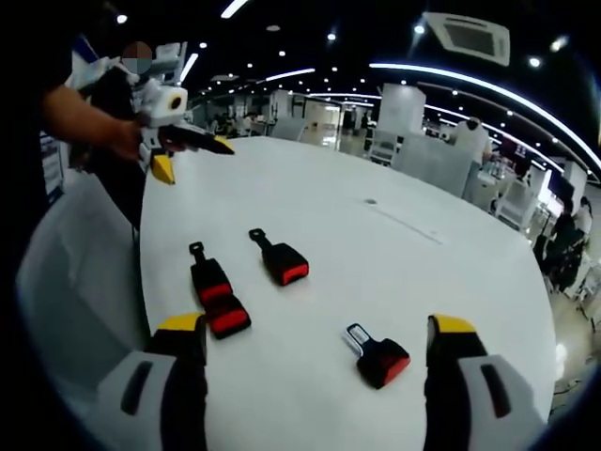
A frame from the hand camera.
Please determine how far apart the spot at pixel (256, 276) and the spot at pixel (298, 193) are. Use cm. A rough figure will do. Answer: 35 cm.
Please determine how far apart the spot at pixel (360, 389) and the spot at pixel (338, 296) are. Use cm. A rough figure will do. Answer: 14 cm.
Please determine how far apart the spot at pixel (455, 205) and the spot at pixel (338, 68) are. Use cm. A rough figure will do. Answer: 576 cm.
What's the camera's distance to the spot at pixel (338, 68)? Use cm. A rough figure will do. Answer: 423 cm.
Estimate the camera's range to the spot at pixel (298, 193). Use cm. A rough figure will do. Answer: 58 cm.
